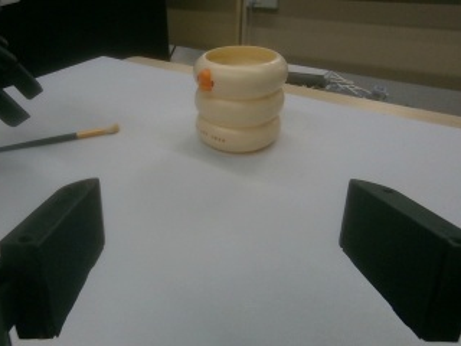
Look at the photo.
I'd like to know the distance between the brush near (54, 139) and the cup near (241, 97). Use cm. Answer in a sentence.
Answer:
The actual distance between the brush near (54, 139) and the cup near (241, 97) is close to 25.1 centimetres.
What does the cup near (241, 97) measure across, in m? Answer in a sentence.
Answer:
The physical width of the cup near (241, 97) comes out to 0.095 metres.
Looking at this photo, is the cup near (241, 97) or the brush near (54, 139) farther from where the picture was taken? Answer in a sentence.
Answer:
As for the cup near (241, 97) and the brush near (54, 139), the farther away is the brush.
